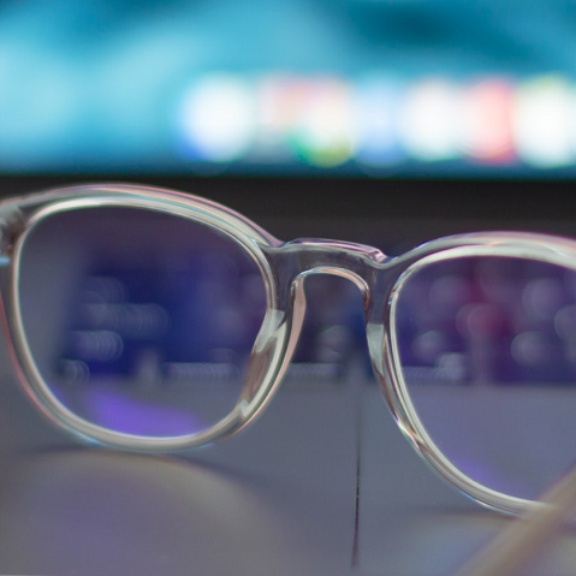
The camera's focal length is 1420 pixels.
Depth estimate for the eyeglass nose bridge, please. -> 25.9 centimetres.
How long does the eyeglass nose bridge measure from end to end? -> 2.1 centimetres.
